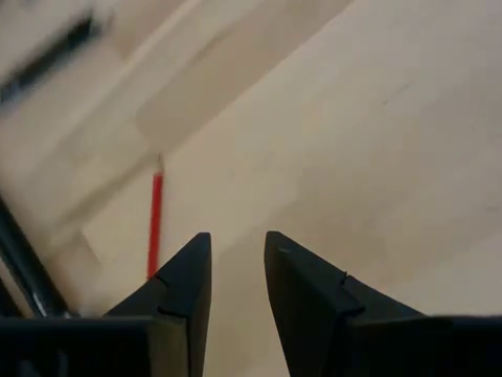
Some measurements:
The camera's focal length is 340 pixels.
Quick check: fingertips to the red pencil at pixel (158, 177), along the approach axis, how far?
190 millimetres
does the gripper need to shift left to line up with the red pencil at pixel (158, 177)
yes
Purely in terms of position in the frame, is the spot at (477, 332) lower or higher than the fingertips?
lower
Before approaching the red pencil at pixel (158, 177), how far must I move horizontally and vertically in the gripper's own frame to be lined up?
left 52 millimetres / down 35 millimetres
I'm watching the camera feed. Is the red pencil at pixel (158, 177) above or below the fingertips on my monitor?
above
